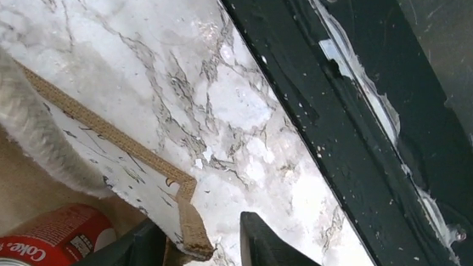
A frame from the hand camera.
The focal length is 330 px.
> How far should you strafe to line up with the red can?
0.084 meters to the left or so.
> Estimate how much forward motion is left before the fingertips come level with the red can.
Around 0.014 meters forward.
